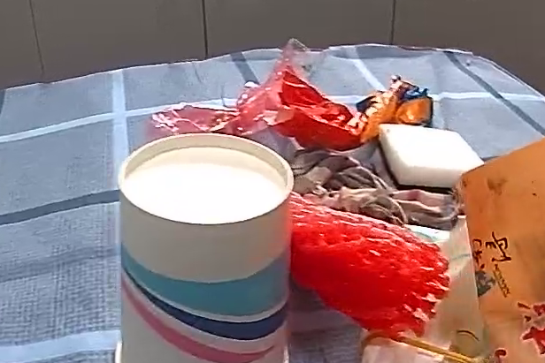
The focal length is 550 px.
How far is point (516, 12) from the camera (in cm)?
99.7
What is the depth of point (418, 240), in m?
0.175
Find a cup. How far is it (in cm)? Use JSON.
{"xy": [203, 281], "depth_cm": 15.5}
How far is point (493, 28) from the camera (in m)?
1.038
